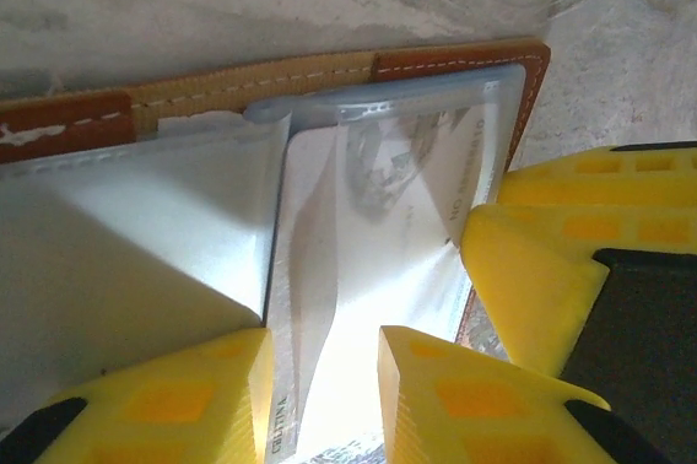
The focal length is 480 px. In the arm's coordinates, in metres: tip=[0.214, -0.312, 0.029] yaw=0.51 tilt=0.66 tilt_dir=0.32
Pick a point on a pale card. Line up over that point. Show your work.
Pale card: at (318, 232)
Going straight down, the gripper lands at: (310, 337)
Gap right in the image ≈ 0.003 m
Gap up in the image ≈ 0.025 m
Image right, in the arm's axes = (cos(yaw), sin(yaw)) = (cos(0.51), sin(0.51)) = (0.873, 0.488)
Image up, in the arm's axes = (-sin(yaw), cos(yaw)) = (-0.488, 0.873)
Move = gap right × image right + gap up × image up = 0.003 × (0.873, 0.488) + 0.025 × (-0.488, 0.873) = (-0.010, 0.023) m
New position = tip + move = (0.214, -0.312) + (-0.010, 0.023) = (0.204, -0.289) m
Distance to move = √((-0.010)² + 0.023²) = 0.025 m
Lined up to begin with (within 0.02 m)? 0.025 ≥ 0.02, so no
